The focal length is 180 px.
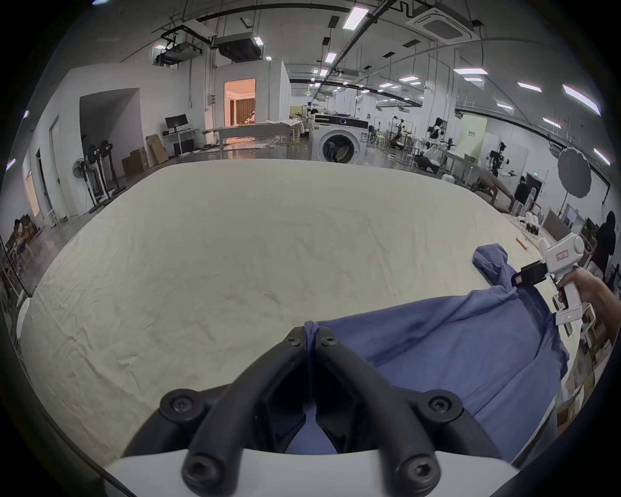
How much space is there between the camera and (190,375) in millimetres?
139

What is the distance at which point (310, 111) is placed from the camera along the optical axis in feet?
17.351

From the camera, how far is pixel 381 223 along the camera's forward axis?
1.336 ft

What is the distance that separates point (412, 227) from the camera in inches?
15.94

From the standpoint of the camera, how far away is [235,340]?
18.4 cm

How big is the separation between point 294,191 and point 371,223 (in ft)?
0.794

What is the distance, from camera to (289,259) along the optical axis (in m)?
0.295

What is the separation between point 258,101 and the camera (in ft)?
15.680

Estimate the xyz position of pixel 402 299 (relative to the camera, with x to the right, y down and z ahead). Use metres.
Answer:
(0.136, 0.075, 0.244)

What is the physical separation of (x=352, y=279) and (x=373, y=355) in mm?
134

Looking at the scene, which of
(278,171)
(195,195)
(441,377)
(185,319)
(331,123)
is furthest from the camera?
(331,123)

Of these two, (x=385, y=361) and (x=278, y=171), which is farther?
(x=278, y=171)

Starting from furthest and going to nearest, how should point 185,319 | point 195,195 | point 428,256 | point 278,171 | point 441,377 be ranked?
point 278,171 > point 195,195 > point 428,256 > point 185,319 > point 441,377

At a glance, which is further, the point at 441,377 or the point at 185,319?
the point at 185,319

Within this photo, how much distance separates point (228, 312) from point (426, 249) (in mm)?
384

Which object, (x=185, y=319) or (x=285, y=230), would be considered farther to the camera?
(x=285, y=230)

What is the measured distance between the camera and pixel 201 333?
18.1 centimetres

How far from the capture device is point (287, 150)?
1933mm

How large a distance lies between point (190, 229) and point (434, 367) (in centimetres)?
46.7

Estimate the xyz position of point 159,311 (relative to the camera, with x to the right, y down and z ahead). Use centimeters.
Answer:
(-21.2, 8.7, 18.9)

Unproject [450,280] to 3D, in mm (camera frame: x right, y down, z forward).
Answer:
(260, 59, 276)

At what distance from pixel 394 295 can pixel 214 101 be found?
749.0 cm

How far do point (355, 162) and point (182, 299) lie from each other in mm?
2097
